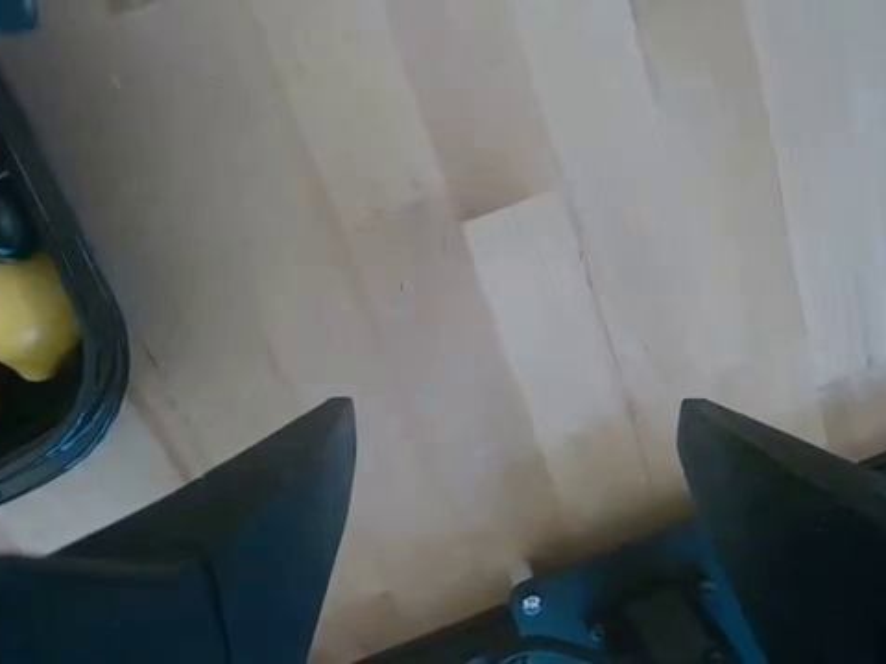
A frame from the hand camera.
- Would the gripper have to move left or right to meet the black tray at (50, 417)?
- Left
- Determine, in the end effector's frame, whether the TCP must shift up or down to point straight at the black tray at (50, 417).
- Down
